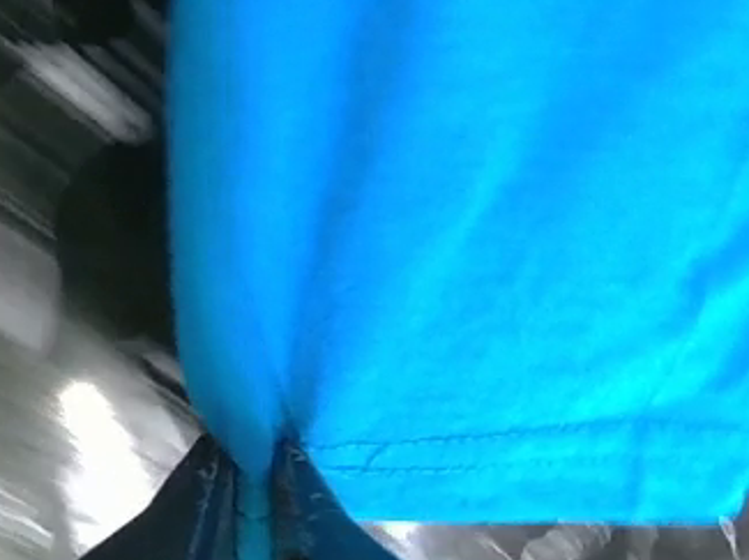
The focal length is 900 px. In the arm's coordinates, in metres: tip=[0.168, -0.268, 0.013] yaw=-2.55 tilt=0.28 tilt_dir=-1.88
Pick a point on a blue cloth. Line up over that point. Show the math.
Blue cloth: pixel (572, 88)
Going straight down, the gripper lands at: (254, 466)
Error right in the image ≈ 0.043 m
Error up in the image ≈ 0.063 m
Image right, in the arm's axes = (cos(yaw), sin(yaw)) = (cos(-2.55), sin(-2.55)) = (-0.830, -0.558)
Image up, in the arm's axes = (-sin(yaw), cos(yaw)) = (0.558, -0.830)
Move = error right × image right + error up × image up = 0.043 × (-0.830, -0.558) + 0.063 × (0.558, -0.830) = (-0.001, -0.076) m
Goal = tip + move = (0.168, -0.268) + (-0.001, -0.076) = (0.167, -0.344) m
Length of the move = √((-0.001)² + (-0.076)²) = 0.076 m
Lined up to begin with (within 0.02 m)? 0.076 ≥ 0.02, so no
